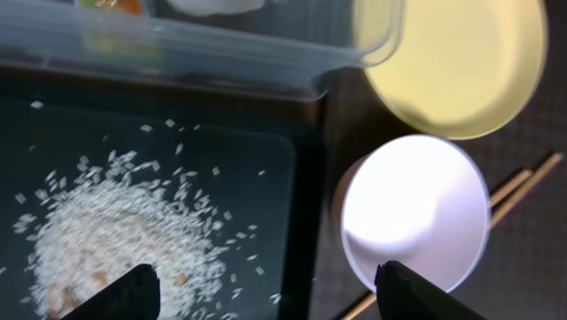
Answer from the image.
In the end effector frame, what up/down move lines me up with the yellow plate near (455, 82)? up 0.3 cm
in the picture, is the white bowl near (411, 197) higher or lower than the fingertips higher
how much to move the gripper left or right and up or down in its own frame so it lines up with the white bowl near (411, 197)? right 12.4 cm, then down 8.0 cm
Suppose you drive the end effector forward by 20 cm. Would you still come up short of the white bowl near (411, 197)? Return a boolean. false
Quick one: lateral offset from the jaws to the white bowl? right 12.4 cm
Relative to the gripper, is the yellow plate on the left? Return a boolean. false
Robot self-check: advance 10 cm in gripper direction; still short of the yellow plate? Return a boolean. true
